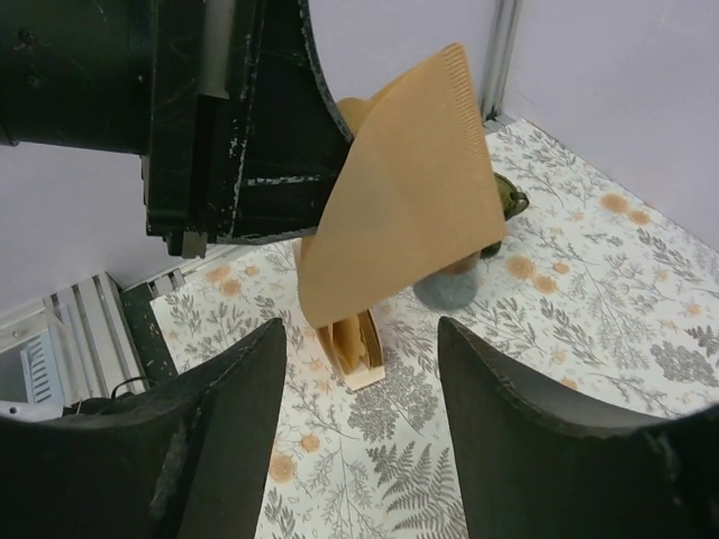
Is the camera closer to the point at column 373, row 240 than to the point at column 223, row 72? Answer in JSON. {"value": false}
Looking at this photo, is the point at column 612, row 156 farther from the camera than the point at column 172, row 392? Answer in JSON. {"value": true}
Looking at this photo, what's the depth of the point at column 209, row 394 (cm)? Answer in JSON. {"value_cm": 8.3}
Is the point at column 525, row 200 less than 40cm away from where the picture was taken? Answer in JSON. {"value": false}
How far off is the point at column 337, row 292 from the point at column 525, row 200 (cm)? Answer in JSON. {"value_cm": 46.7}
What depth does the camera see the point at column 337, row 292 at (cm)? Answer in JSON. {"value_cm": 20.3}
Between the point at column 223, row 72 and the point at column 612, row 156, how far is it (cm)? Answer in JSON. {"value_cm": 72.1}
